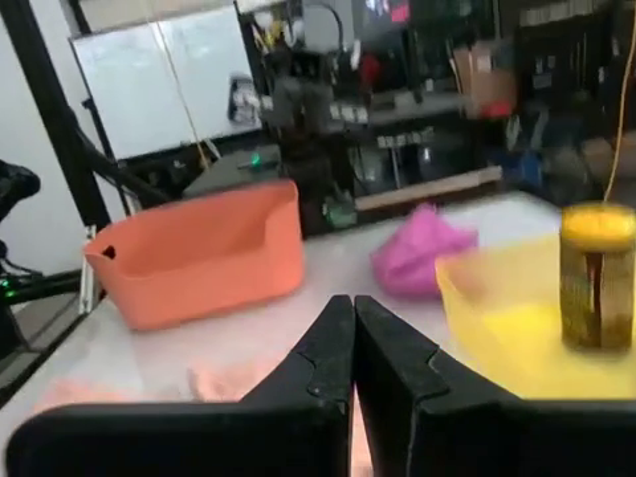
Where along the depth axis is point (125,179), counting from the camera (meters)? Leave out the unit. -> 0.71
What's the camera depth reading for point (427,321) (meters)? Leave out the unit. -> 0.44
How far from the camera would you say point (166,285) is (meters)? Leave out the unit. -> 0.51
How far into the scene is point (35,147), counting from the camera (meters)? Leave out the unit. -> 3.11
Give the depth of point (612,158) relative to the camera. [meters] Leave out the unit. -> 3.40
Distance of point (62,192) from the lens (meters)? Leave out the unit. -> 3.22
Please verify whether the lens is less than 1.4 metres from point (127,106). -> nope
